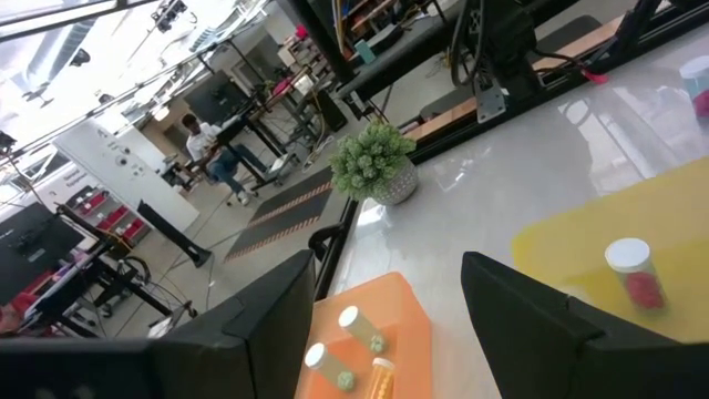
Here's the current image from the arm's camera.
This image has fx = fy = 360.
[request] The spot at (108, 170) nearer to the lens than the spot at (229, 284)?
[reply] No
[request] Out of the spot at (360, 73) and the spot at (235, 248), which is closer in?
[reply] The spot at (360, 73)
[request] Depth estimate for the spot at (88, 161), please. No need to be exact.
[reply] 410 centimetres
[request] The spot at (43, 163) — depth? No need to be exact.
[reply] 408 centimetres
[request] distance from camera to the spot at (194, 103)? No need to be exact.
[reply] 419 centimetres
